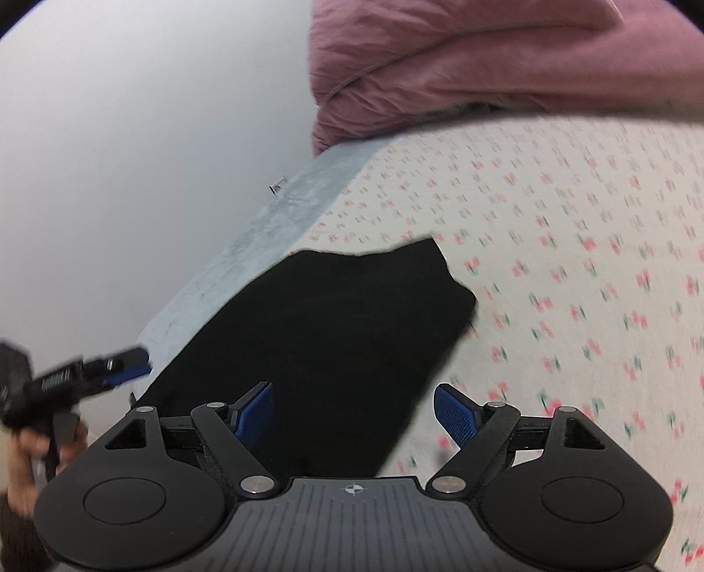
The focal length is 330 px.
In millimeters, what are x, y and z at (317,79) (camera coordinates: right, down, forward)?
(-77, -443, 507)

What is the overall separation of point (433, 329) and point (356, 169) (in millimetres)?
365

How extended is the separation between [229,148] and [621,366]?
1.272 metres

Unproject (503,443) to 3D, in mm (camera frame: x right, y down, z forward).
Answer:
(35, 32, 68)

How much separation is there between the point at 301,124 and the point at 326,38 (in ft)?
2.701

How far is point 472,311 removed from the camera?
20.6cm

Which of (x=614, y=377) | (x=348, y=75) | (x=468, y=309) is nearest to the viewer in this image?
(x=614, y=377)

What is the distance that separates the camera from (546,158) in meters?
0.274

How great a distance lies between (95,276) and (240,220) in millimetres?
593

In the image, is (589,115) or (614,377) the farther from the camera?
(589,115)

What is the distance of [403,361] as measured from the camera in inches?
7.83

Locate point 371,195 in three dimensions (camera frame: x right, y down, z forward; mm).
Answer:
(18, -146, 397)

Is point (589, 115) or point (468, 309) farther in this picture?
point (589, 115)

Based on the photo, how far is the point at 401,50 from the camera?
15.26 inches

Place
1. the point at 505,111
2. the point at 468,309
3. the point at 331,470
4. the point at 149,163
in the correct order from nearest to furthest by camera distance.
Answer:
the point at 331,470, the point at 468,309, the point at 505,111, the point at 149,163

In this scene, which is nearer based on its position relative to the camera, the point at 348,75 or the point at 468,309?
the point at 468,309

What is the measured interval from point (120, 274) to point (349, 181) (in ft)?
3.095

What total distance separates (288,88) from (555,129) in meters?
1.180

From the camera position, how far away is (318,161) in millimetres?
599

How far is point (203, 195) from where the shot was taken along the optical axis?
1.038 m

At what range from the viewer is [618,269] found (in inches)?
6.32

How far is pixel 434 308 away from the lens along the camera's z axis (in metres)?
0.216

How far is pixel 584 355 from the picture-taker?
0.473ft
